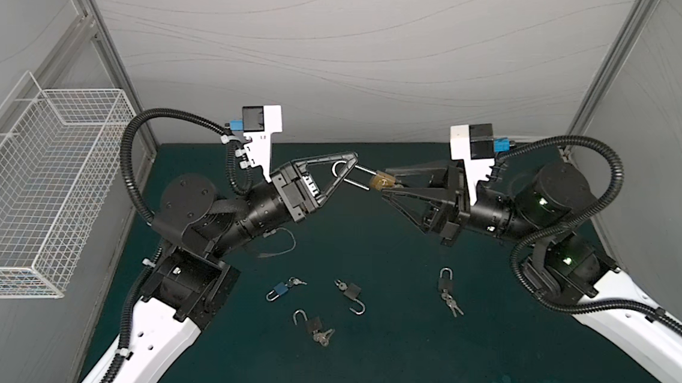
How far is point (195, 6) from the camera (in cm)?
94.8
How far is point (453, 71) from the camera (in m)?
1.111
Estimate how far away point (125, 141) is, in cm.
42.9
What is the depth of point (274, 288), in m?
0.951
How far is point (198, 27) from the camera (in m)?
1.002
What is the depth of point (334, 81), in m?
1.105
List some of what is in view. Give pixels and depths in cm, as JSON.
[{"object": "black padlock open shackle", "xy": [352, 290], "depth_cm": 95.1}, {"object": "white wire basket", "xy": [21, 207], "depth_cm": 70.4}, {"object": "black padlock with keys", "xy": [315, 325], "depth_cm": 90.3}]
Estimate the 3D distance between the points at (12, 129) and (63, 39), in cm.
27.0
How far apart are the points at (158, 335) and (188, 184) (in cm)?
15.7
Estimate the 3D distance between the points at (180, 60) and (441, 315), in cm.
84.1
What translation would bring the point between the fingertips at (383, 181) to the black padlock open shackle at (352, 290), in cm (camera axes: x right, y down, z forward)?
-3.2, 23.4, 39.6
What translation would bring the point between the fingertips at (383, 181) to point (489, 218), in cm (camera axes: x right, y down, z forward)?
12.5, 4.5, -2.6
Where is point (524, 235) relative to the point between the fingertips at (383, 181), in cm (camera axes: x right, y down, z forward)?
16.8, 6.6, -2.4
